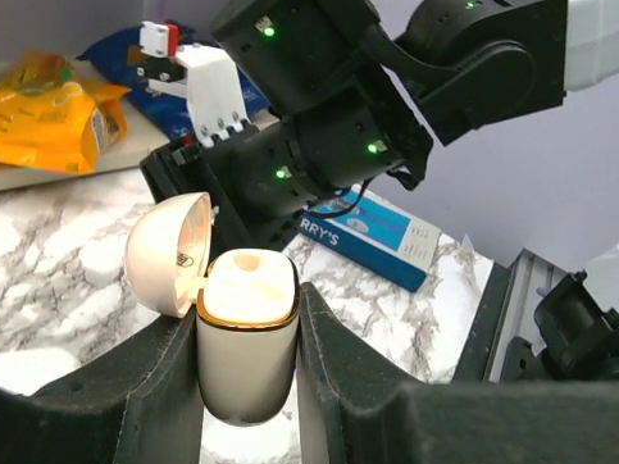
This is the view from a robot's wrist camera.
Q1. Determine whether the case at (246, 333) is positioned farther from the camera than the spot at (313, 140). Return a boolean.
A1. False

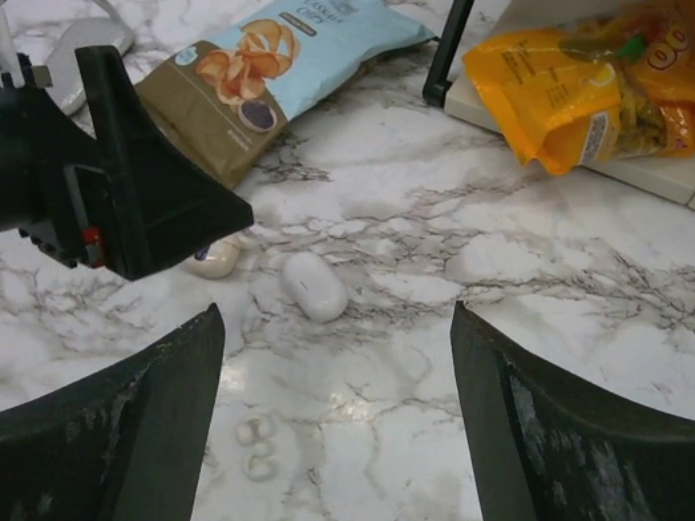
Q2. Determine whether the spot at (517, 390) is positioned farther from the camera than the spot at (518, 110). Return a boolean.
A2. False

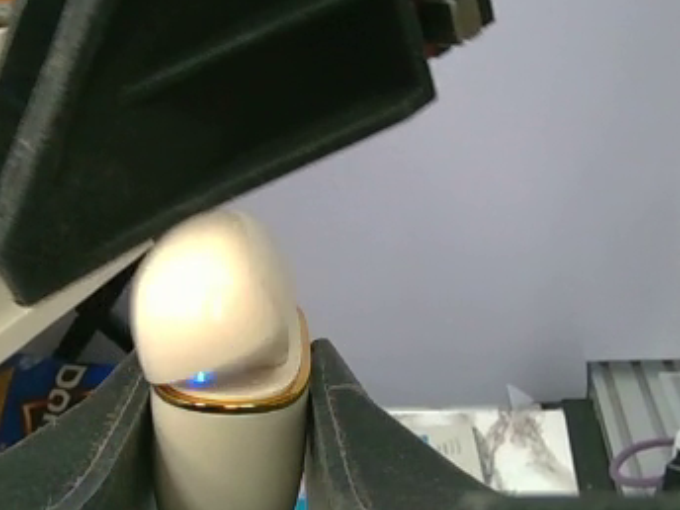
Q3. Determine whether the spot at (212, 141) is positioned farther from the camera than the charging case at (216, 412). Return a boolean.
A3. True

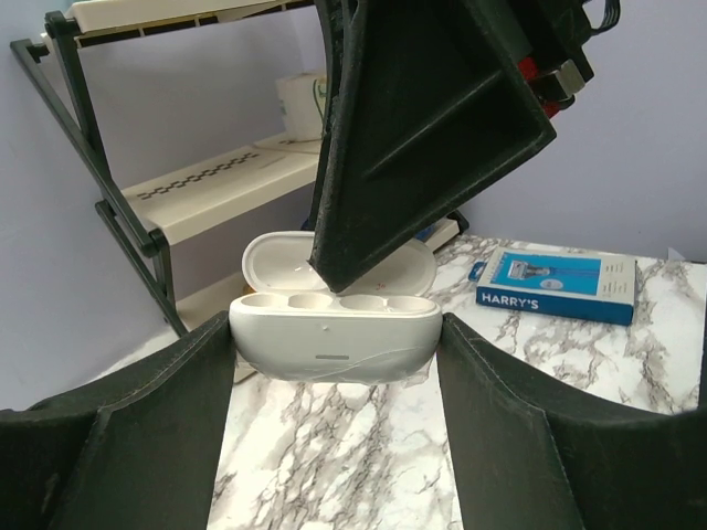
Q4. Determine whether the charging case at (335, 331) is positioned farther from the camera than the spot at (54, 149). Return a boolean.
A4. False

